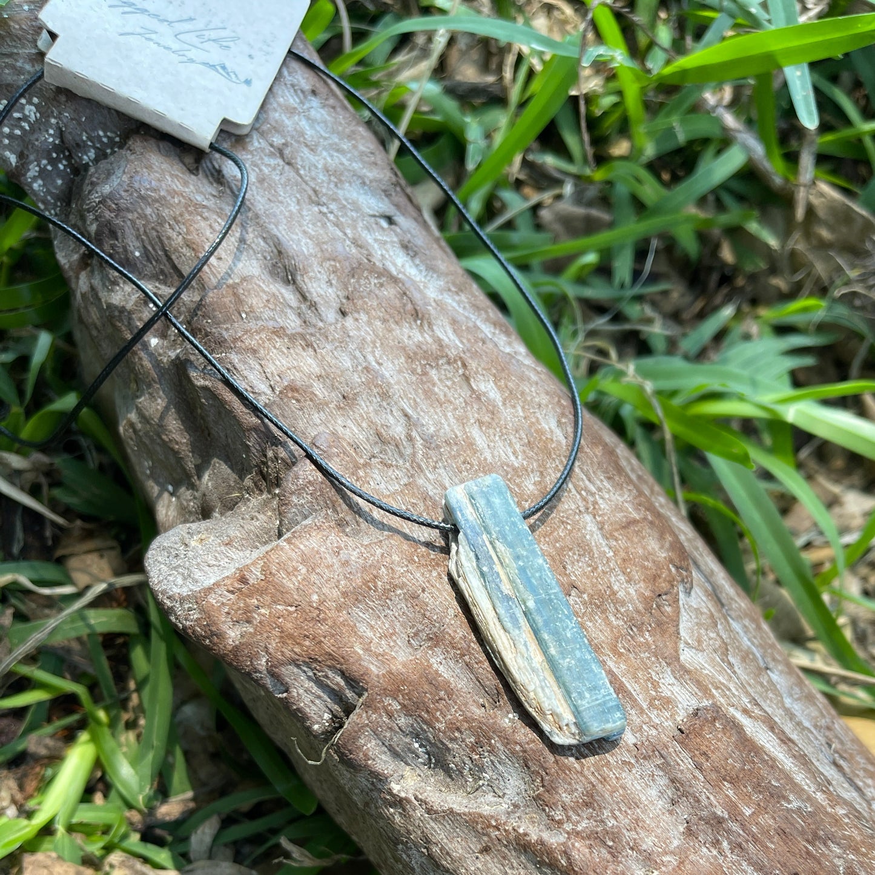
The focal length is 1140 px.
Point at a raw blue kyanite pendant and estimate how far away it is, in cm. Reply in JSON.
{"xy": [528, 616], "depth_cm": 18.9}
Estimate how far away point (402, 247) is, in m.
0.219
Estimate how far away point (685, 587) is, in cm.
20.3
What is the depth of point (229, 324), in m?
0.205
